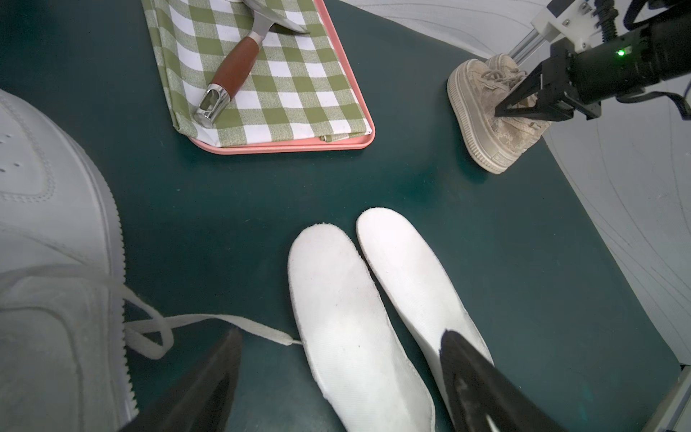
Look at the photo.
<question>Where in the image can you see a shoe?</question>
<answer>(479, 127)</answer>
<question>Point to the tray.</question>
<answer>(284, 148)</answer>
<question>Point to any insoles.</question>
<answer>(337, 317)</answer>
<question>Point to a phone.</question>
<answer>I can't tell, because I don't see any phone.</answer>
